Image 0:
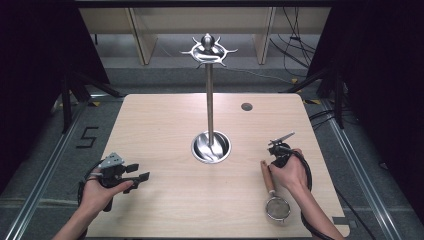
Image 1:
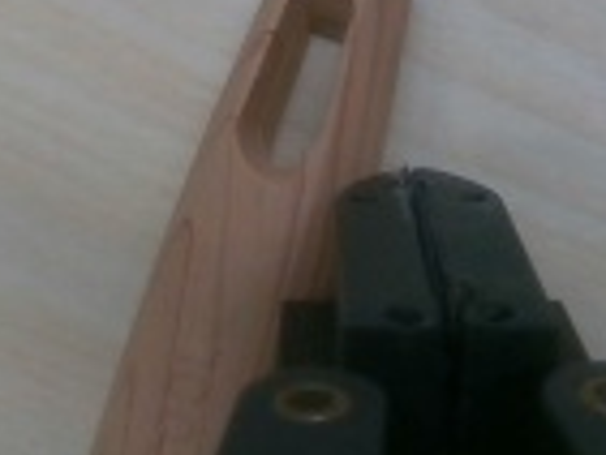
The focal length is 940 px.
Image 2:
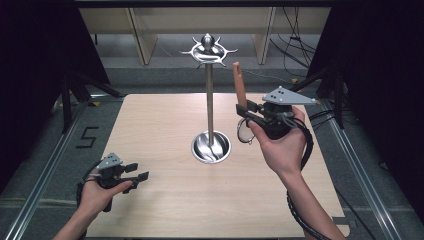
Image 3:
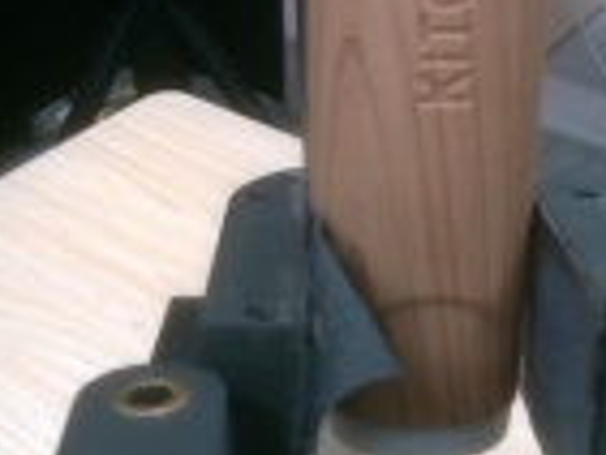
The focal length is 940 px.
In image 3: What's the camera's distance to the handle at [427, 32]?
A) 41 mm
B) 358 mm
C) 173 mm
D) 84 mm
D
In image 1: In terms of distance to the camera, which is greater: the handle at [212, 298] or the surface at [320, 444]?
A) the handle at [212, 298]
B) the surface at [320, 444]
A
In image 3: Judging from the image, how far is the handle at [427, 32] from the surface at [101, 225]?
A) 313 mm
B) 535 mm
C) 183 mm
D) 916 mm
B
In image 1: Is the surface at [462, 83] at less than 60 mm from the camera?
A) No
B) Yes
A
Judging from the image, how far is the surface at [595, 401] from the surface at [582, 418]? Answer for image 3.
4 mm
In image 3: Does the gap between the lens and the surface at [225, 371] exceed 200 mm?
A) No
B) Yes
A
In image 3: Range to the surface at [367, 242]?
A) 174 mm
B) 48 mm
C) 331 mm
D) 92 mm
D
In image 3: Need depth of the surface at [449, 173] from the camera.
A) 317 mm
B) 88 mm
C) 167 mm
B
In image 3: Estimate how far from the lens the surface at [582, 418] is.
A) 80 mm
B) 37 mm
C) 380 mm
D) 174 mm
A
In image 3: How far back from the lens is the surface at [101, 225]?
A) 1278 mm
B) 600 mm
B
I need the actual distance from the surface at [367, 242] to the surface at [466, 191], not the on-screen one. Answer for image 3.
11 mm
